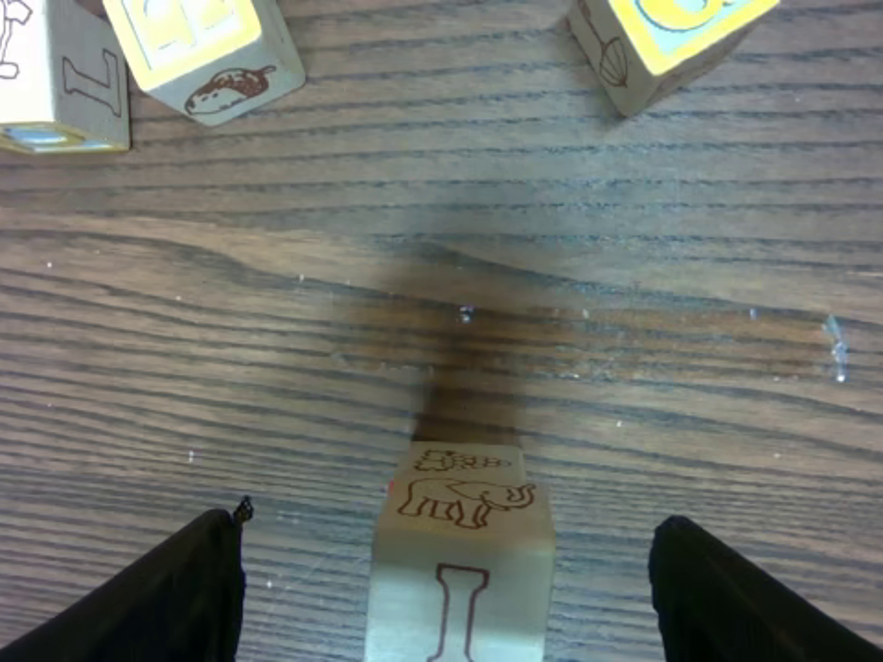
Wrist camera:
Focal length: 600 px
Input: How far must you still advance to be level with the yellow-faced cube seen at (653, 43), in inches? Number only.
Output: 2.4
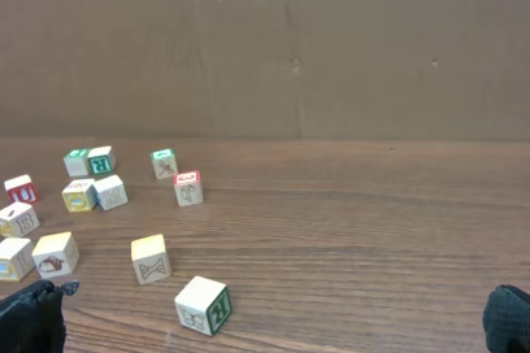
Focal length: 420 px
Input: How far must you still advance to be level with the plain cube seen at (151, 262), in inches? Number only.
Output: 9.1
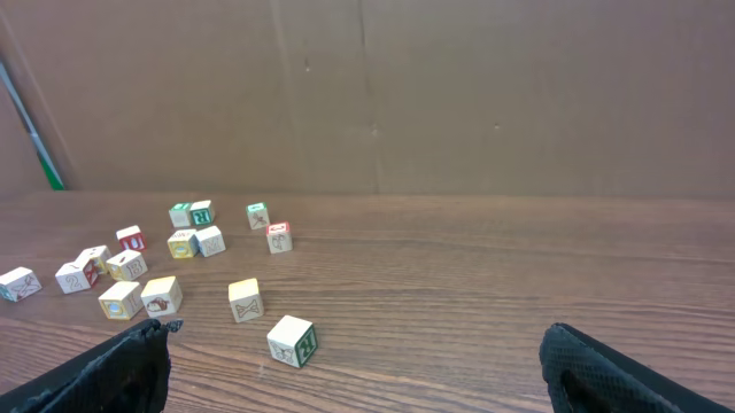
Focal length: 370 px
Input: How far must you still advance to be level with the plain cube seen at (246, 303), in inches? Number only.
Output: 9.1
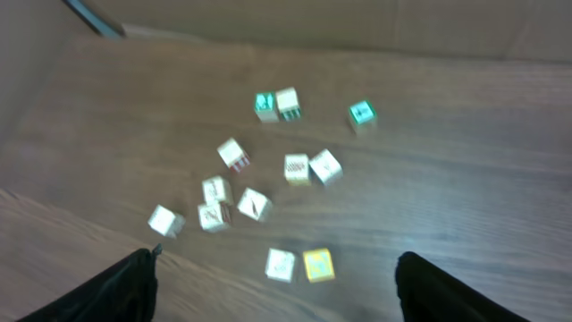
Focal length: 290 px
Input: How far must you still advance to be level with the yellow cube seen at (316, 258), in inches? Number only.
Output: 7.3
